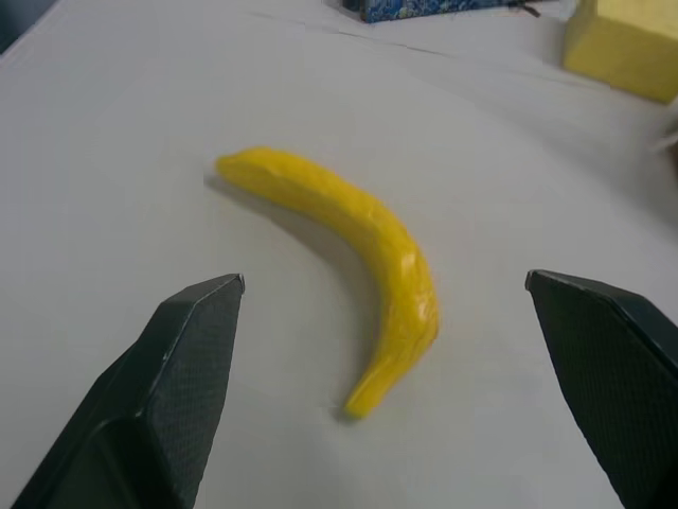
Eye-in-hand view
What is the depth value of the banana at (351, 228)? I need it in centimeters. 20.0 cm
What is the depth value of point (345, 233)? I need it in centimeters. 20.5 cm
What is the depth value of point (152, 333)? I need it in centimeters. 6.7 cm
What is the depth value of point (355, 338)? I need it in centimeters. 18.4 cm
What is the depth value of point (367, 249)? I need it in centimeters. 19.8 cm
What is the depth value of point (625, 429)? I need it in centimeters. 6.7 cm
